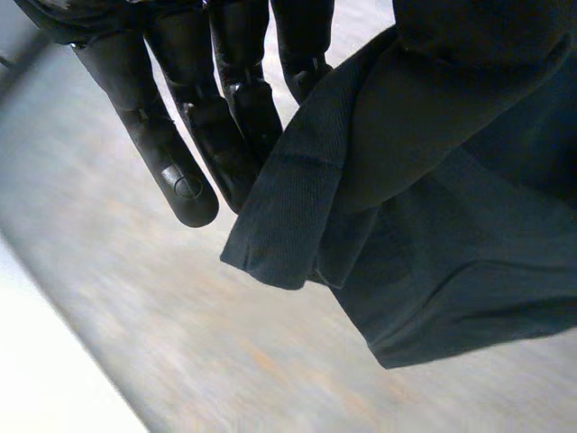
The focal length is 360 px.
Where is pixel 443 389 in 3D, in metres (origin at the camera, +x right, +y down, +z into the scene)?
(0.220, 0.242, 0.501)

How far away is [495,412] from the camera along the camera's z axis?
0.47m

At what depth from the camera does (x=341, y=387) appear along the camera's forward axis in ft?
1.78

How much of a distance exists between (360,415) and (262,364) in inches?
6.70

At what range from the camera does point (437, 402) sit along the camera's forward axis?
0.50 meters

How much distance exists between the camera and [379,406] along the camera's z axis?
0.52 meters

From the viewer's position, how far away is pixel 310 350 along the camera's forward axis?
572mm

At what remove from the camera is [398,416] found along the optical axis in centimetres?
50.8

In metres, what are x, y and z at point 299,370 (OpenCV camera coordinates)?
(0.017, 0.243, 0.568)

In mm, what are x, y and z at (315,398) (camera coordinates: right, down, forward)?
(40, 279, 549)

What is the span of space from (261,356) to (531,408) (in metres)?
0.39

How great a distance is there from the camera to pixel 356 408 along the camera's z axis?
52.8 centimetres

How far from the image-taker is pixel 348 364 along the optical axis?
0.55m

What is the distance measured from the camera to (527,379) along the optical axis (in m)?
0.47

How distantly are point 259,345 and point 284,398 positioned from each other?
9.2 centimetres
